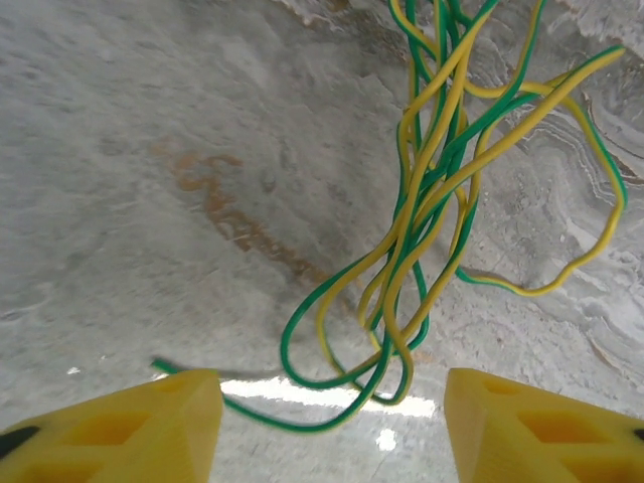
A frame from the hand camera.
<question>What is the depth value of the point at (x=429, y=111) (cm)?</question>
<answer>13.8 centimetres</answer>
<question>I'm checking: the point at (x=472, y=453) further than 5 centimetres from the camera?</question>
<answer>Yes</answer>
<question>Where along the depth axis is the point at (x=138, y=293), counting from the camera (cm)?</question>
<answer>12.5 centimetres</answer>
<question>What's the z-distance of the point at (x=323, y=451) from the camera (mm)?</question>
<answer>148 millimetres</answer>
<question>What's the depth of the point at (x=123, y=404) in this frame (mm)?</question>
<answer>73 millimetres</answer>
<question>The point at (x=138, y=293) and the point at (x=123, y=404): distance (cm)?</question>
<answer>5.9 centimetres</answer>
